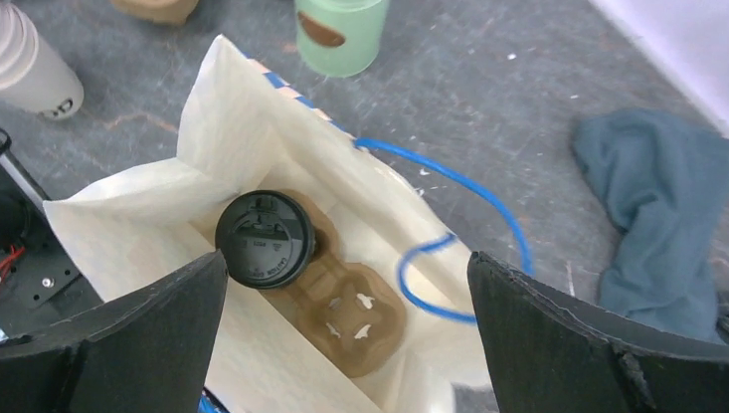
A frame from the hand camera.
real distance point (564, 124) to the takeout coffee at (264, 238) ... 419 mm.
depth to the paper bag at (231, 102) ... 264 mm.
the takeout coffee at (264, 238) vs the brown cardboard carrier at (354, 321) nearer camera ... The takeout coffee.
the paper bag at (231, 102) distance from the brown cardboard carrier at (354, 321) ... 309 mm.
